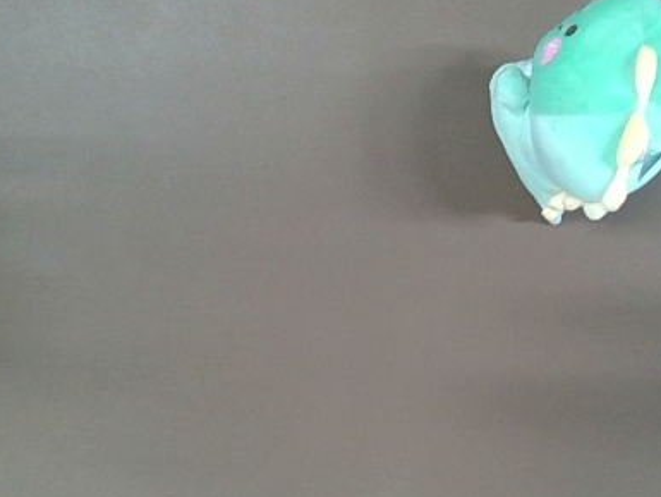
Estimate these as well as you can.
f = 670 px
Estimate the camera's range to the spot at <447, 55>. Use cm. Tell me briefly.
Along the camera's viewing axis, the spot at <447, 55> is 54.7cm out.
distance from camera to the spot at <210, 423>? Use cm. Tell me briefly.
From the lens, the spot at <210, 423> is about 62.4cm away.
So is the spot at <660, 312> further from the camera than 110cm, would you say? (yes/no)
no
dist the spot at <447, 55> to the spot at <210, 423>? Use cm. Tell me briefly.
The estimated distance from the spot at <210, 423> to the spot at <447, 55> is 38.9cm.
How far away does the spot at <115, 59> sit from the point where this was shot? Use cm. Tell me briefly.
The distance between the lens and the spot at <115, 59> is 57.8cm.
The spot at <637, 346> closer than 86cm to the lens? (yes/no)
yes
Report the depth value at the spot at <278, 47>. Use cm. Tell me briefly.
The spot at <278, 47> lies at roughly 56.2cm from the camera.
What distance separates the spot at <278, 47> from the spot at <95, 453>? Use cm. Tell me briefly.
The straight-line distance between the spot at <278, 47> and the spot at <95, 453> is 40.8cm.
